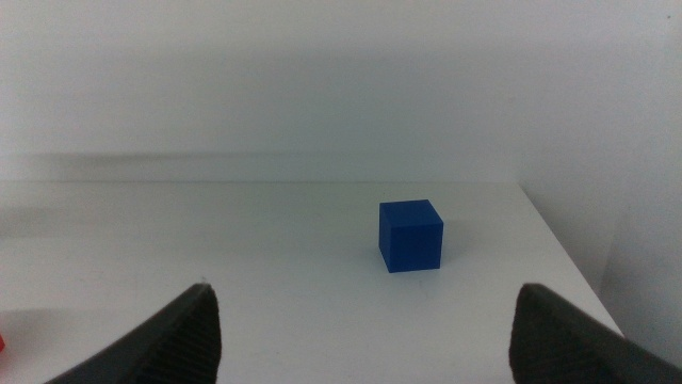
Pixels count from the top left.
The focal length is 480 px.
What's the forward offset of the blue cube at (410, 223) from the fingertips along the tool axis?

About 30.3 centimeters.

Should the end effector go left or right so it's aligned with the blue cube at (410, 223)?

Right for the blue cube at (410, 223).

